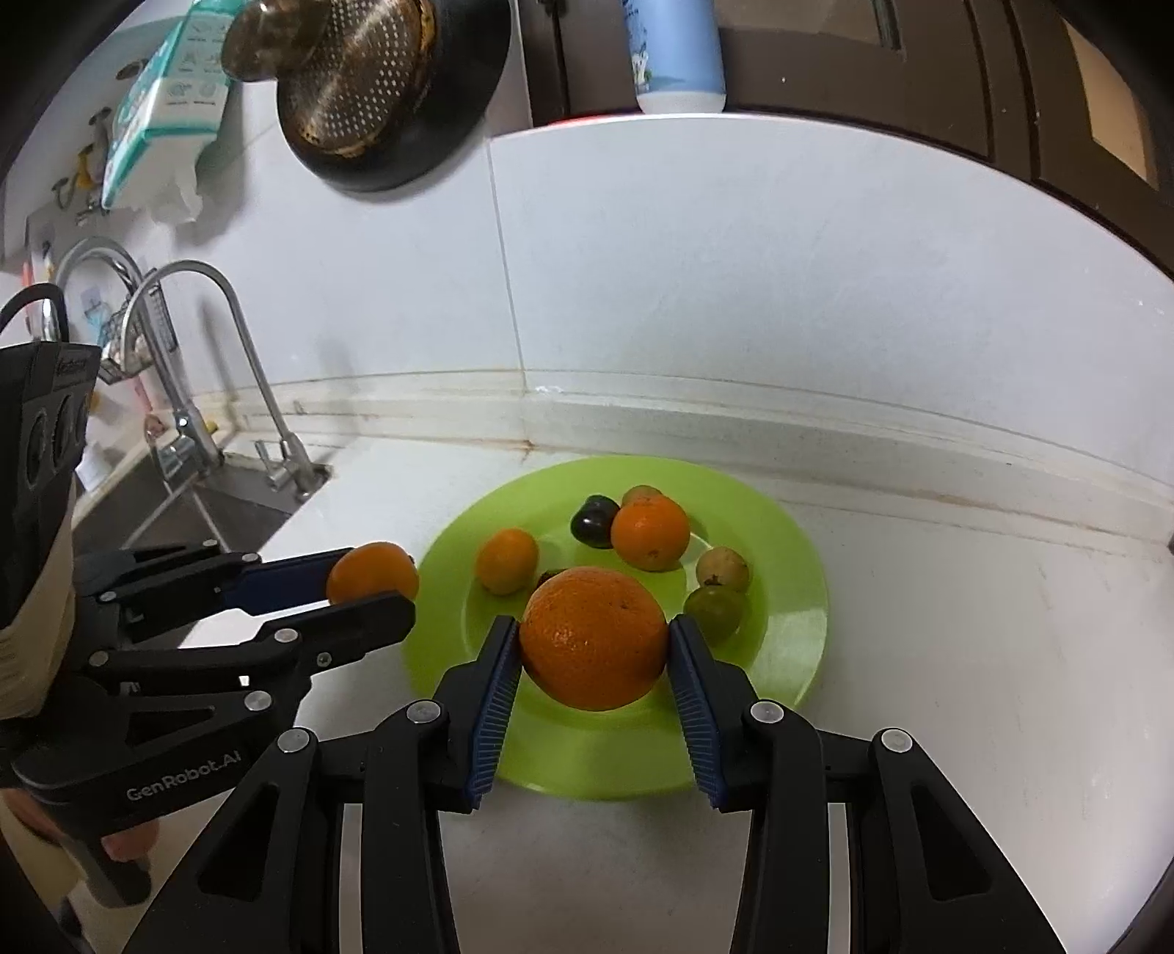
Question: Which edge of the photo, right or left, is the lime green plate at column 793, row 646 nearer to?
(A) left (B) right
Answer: (B)

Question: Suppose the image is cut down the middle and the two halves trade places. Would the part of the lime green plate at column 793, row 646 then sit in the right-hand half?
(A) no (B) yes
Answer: (A)

